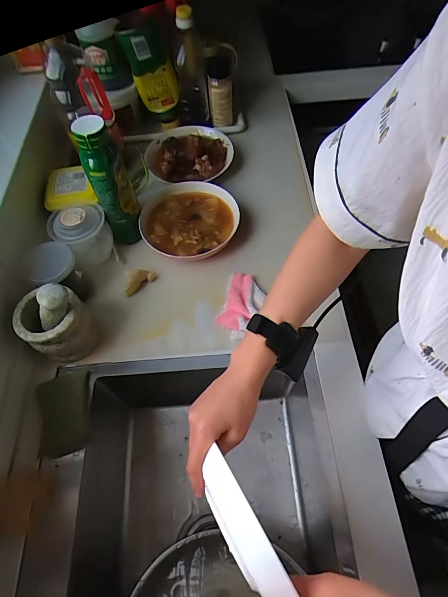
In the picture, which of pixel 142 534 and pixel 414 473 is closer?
pixel 414 473

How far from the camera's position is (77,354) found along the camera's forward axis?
597 mm

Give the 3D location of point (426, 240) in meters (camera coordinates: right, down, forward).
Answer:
(0.154, -0.044, 0.261)

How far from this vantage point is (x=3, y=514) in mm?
453

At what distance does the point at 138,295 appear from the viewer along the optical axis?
0.66 meters

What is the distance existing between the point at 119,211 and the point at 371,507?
0.63m

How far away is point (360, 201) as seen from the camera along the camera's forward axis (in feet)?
1.00

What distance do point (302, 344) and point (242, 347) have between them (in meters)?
0.08

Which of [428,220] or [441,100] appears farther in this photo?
[428,220]

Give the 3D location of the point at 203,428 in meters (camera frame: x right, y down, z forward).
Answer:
(-0.022, 0.139, 0.367)

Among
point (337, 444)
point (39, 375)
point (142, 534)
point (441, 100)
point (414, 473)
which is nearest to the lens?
point (441, 100)

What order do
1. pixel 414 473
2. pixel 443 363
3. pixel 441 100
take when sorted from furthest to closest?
pixel 414 473
pixel 443 363
pixel 441 100

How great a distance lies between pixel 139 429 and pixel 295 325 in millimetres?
546

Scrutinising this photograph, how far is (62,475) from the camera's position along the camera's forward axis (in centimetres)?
69.4

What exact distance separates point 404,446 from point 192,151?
710 millimetres

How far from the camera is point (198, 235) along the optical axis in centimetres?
70.1

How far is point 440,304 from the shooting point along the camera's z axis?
25.5 cm

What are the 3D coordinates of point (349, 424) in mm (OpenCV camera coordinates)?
(194, 195, 527)

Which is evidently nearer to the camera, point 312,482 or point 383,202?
point 383,202

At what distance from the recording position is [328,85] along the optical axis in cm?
106.5

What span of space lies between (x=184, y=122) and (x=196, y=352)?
0.62 m

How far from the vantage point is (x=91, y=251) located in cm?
70.7

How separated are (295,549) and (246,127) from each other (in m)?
0.97
